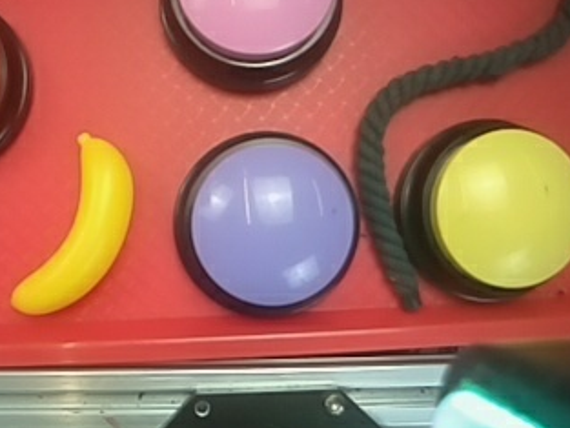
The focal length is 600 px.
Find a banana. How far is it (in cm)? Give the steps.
Pixel: (79, 224)
Edges: (49, 314), (118, 150)
Span in the image = √((118 − 49)² + (314 − 150)²) = 178 px
Physical span ≈ 8.6 cm
Depth = focal length × physical span / span in the image = 600 × 8.6 / 178 = 29.0 cm
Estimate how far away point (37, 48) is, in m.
0.309
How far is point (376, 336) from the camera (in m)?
0.294
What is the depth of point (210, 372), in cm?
29.4
